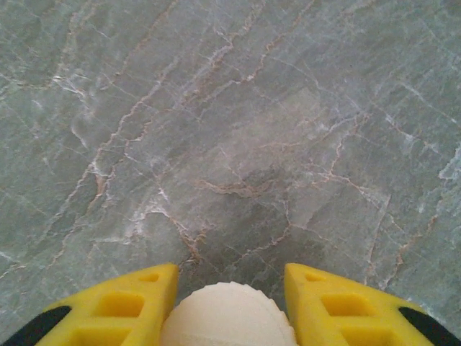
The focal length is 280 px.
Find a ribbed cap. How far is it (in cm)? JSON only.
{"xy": [227, 316], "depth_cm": 7.8}
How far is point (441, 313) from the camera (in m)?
0.103
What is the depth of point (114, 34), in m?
0.125
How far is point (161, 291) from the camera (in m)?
0.070
